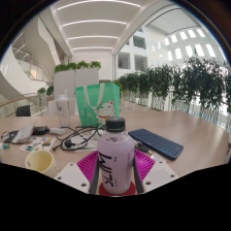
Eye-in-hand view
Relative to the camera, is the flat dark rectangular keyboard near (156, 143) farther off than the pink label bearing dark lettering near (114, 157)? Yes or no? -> Yes
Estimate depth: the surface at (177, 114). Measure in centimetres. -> I'd say 89.1 centimetres.
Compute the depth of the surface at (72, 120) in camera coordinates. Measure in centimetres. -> It's 68.1 centimetres away.
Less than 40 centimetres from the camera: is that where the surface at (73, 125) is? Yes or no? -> No
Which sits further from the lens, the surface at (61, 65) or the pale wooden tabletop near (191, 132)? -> It would be the surface at (61, 65).
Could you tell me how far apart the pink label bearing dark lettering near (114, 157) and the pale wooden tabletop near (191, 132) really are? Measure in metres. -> roughly 0.592 metres
